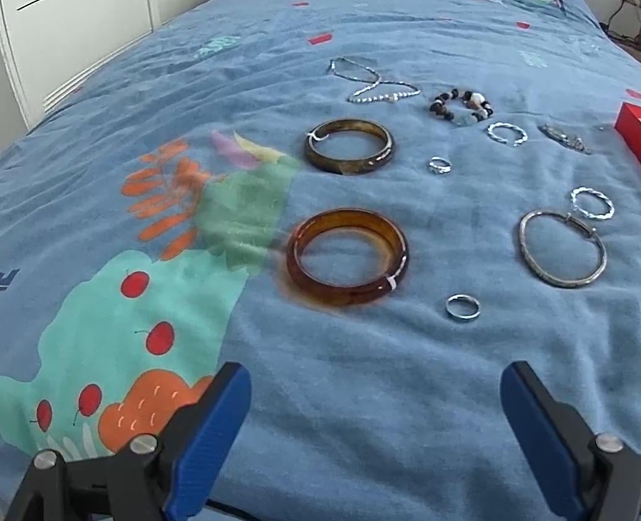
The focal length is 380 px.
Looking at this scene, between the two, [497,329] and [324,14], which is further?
[324,14]

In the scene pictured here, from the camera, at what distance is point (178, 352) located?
20.6 centimetres

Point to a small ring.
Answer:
(462, 308)

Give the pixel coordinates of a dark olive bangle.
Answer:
(349, 145)

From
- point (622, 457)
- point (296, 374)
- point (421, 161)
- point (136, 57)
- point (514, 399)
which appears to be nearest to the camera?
point (622, 457)

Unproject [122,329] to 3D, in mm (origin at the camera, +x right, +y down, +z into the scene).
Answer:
(-129, 43, 219)

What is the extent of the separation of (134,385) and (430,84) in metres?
0.409

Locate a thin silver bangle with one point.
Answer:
(563, 247)

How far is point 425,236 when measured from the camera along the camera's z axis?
0.808 ft

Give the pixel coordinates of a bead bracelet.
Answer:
[461, 105]

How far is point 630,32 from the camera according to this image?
1.235 metres

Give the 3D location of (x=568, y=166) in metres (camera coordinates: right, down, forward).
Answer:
(0.220, -0.086, 0.282)

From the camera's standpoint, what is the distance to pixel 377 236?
250 mm

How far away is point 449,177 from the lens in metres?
0.283

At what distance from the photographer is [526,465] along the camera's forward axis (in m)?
0.144

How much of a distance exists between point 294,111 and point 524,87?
294mm

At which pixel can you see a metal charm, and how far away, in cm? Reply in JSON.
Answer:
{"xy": [566, 137], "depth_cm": 31.4}

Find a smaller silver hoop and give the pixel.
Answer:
[507, 132]

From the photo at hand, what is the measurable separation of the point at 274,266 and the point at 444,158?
170mm

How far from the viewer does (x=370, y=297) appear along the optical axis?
217 millimetres

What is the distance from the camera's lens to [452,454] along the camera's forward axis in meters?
0.154

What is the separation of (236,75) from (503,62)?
382 mm

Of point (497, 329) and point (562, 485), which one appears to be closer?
point (562, 485)
